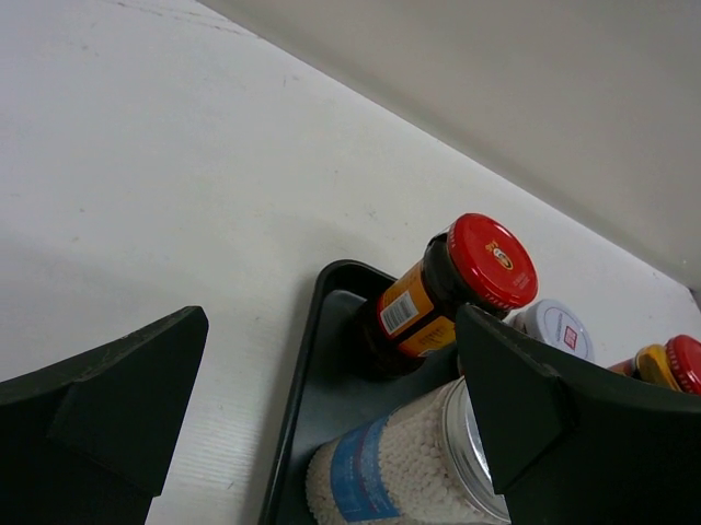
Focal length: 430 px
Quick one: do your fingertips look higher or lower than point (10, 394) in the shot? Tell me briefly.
The fingertips are higher in the shot.

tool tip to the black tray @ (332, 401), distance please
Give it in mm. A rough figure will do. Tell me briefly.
About 174mm straight-line.

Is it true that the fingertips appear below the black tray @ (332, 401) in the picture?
No.

